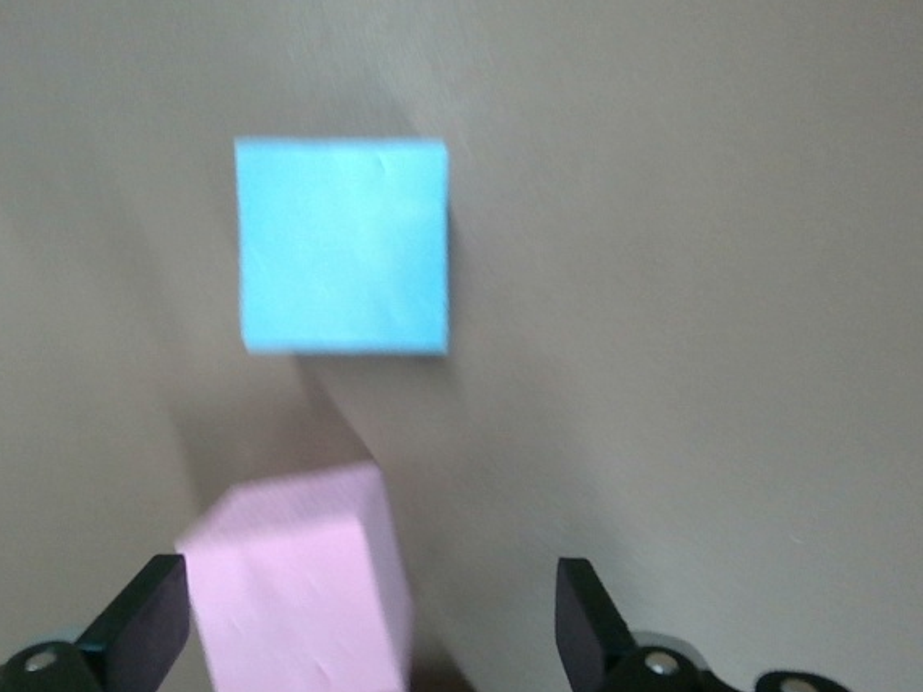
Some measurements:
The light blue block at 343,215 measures 0.061m across.
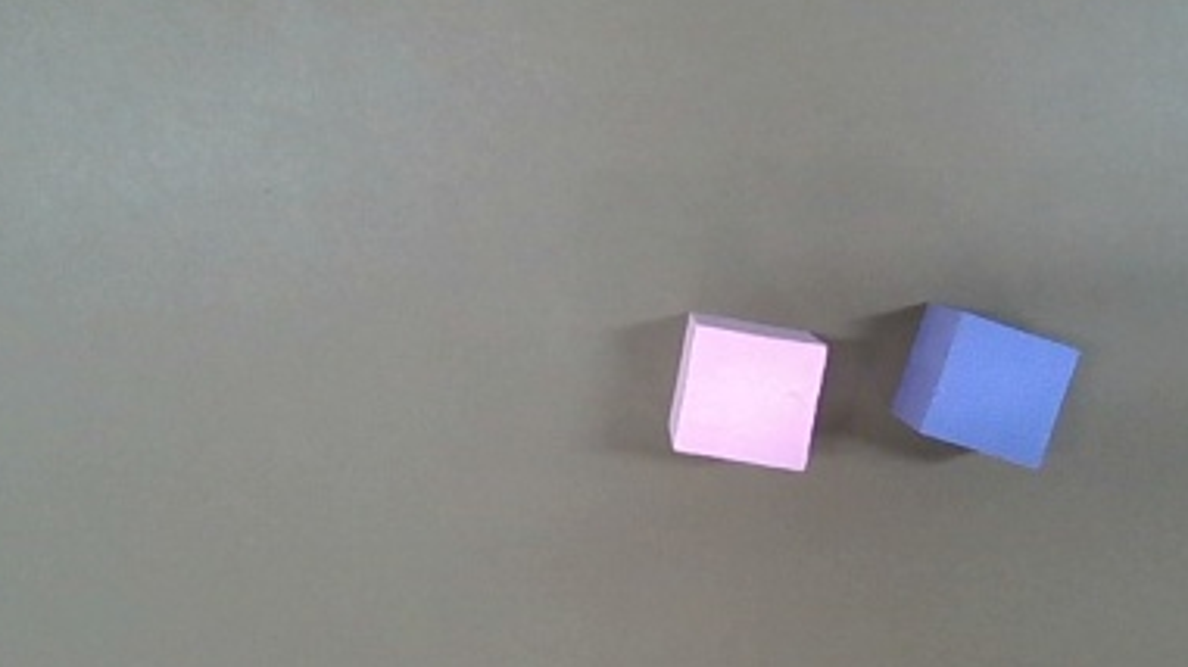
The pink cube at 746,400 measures 0.065m across.
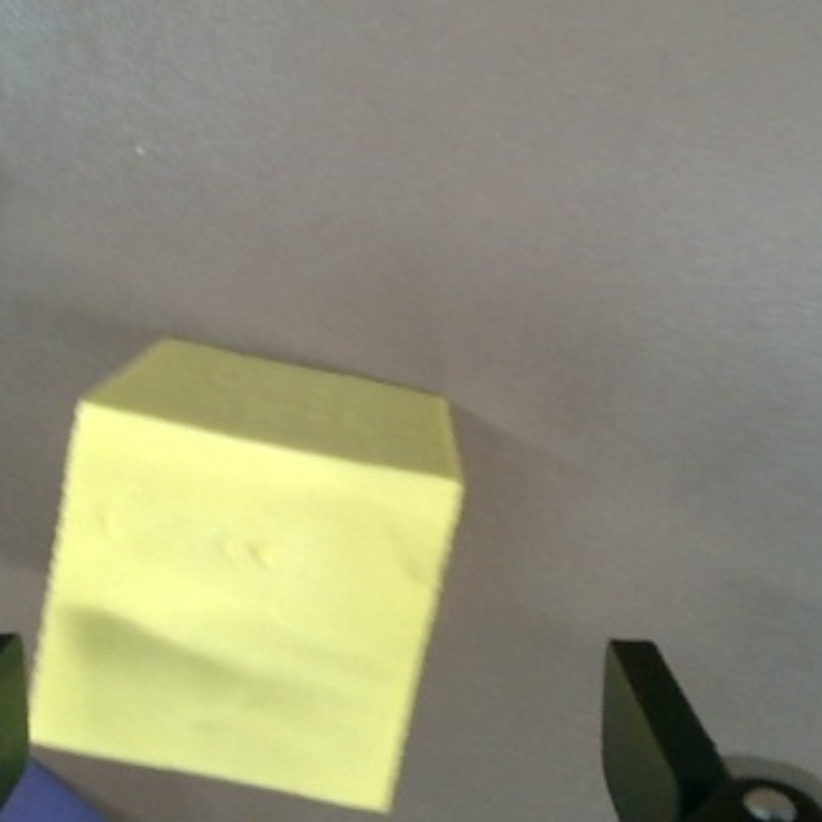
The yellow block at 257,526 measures 0.061m across.
